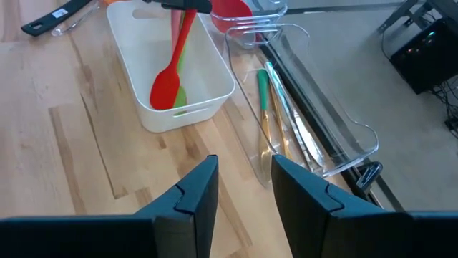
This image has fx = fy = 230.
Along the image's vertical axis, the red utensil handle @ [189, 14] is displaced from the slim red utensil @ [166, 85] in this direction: up.
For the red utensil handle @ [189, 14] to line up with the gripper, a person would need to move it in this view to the right.
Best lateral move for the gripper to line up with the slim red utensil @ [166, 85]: left.
